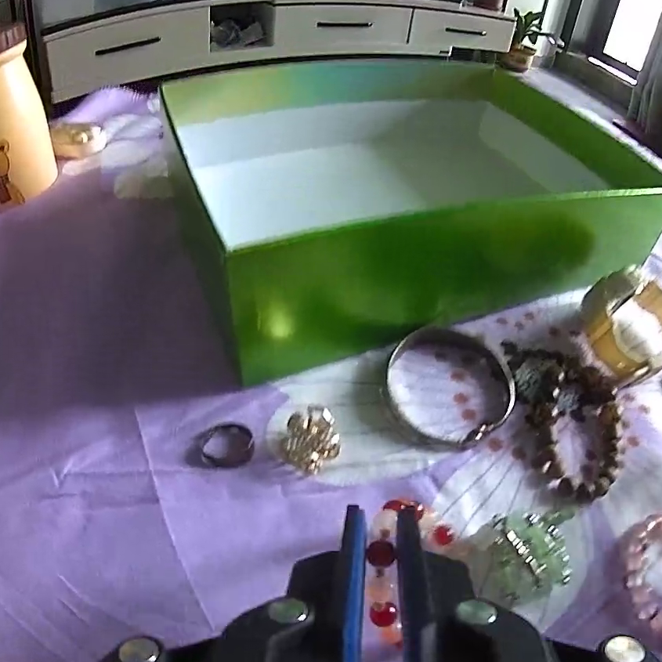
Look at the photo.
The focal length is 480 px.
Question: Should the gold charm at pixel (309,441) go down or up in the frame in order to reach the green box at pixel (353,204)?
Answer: Up

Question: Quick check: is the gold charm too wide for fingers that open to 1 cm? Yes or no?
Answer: Yes

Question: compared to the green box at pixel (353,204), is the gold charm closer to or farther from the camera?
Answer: Closer

